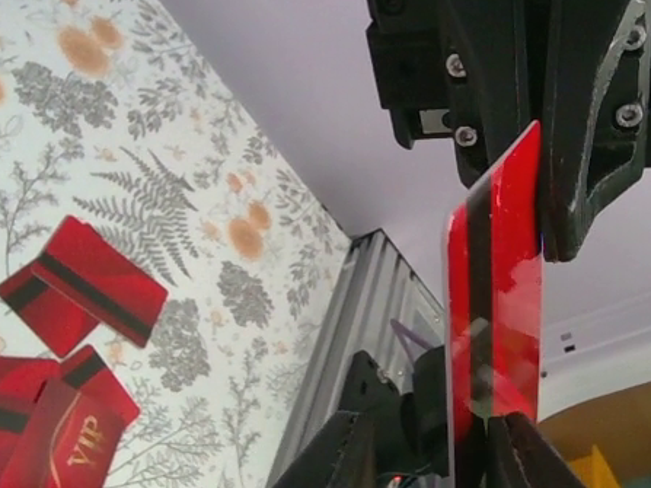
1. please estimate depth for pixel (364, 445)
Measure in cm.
9.0 centimetres.
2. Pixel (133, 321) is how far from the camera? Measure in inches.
17.2 inches.
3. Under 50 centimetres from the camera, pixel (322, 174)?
No.
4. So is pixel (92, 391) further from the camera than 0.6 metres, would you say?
No.
